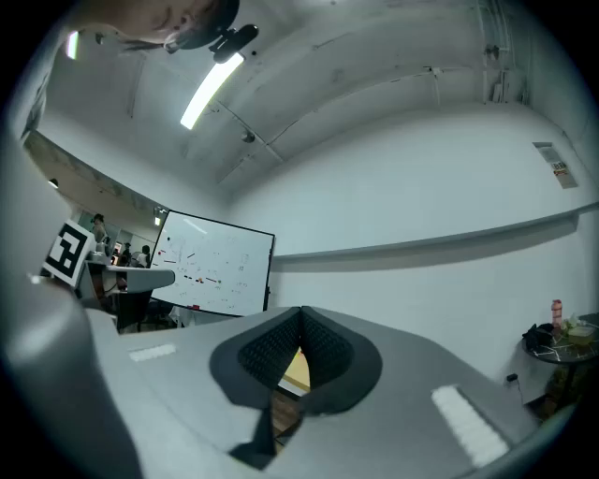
In camera coordinates, point (320, 109) has a depth of 1.3 metres.
For point (299, 117) versus point (177, 182), closer to the camera is point (299, 117).
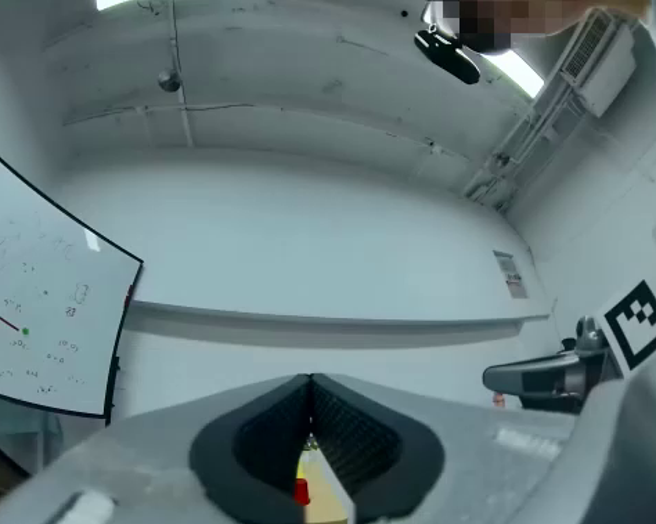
In camera coordinates, point (180, 179) has a depth of 1.4 metres.
For point (215, 230) versus point (224, 335), closer to the camera is point (224, 335).
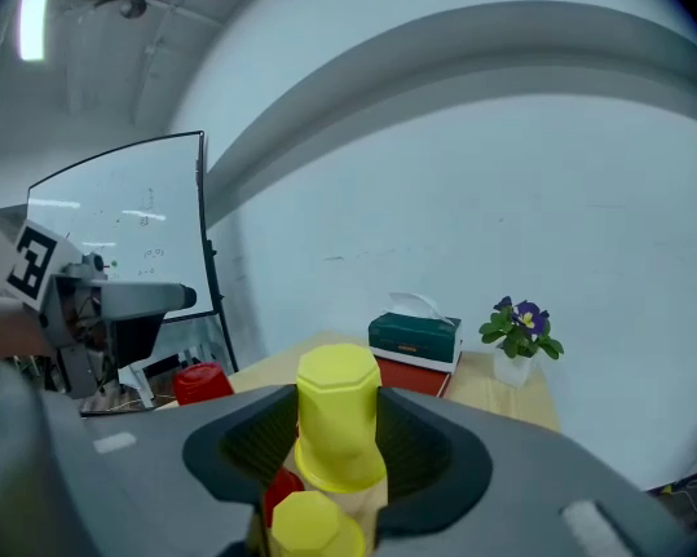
In camera coordinates, the yellow cup at (336, 410) has a depth of 0.1 metres.
For point (437, 358) versus point (450, 301), closer to the camera is point (437, 358).
